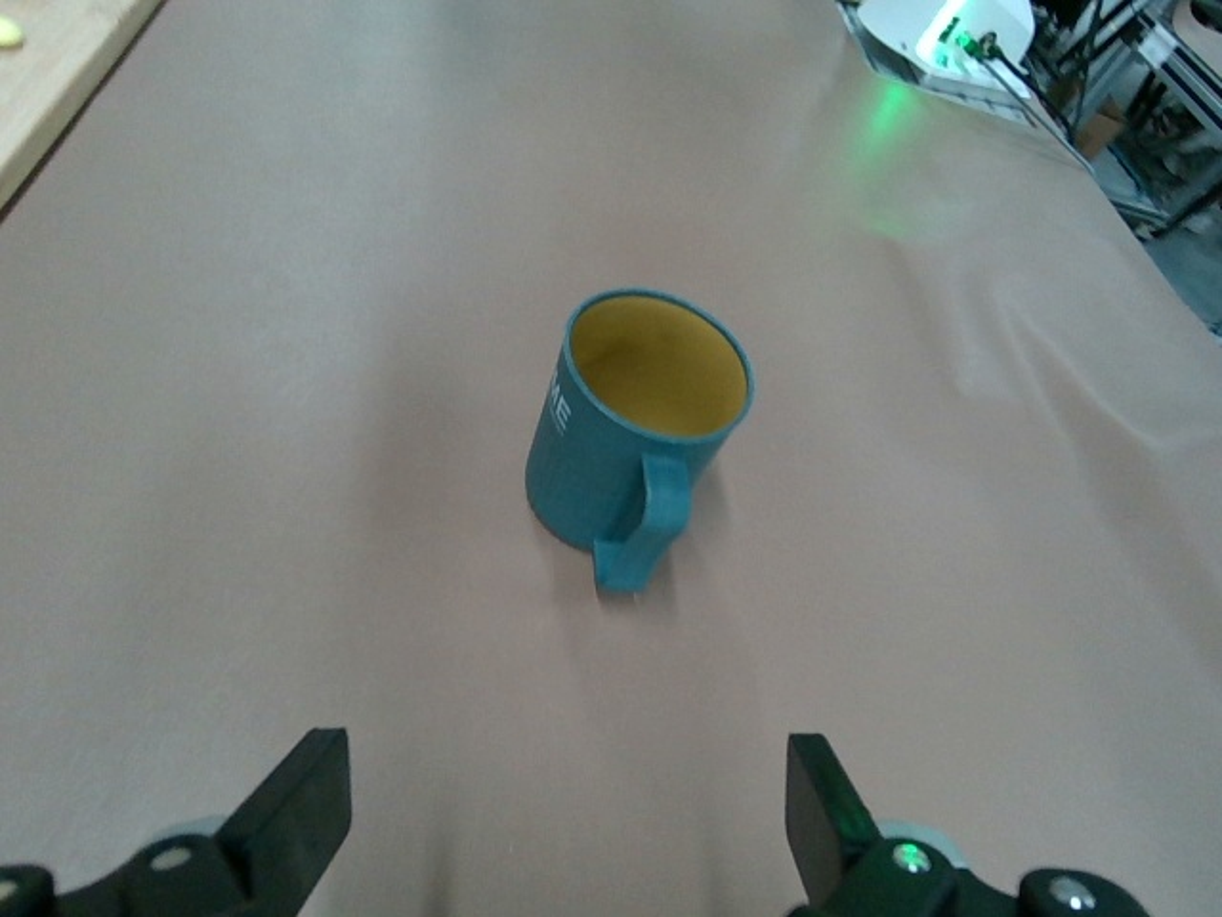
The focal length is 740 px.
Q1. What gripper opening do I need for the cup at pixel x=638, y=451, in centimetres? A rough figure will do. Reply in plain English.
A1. The cup at pixel x=638, y=451 measures 7 cm across.

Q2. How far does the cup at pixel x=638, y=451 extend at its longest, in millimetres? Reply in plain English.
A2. Measured end to end, the cup at pixel x=638, y=451 is approximately 113 mm.

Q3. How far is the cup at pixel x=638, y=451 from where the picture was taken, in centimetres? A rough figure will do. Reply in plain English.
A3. The cup at pixel x=638, y=451 lies at roughly 27 cm from the camera.

